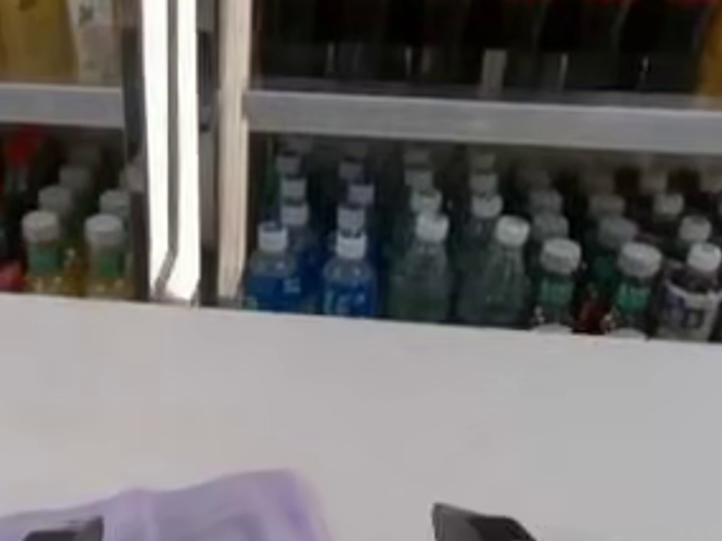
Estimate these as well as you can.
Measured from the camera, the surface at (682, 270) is 90 centimetres away.
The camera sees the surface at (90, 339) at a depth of 30 centimetres.
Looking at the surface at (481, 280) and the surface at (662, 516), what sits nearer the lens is the surface at (662, 516).
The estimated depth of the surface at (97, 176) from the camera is 101 centimetres.
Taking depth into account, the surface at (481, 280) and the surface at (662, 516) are 67 centimetres apart.
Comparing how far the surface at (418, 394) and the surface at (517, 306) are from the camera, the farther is the surface at (517, 306).
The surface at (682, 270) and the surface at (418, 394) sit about 69 centimetres from each other.
